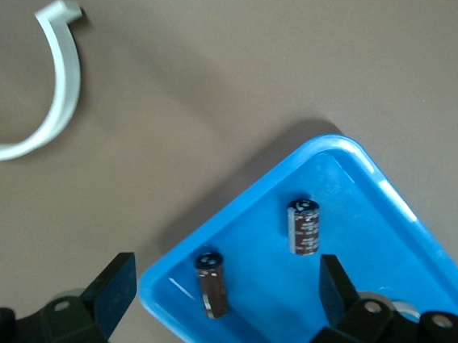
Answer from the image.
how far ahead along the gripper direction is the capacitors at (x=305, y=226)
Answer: Approximately 12.2 cm.
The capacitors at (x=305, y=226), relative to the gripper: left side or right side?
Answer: Right!
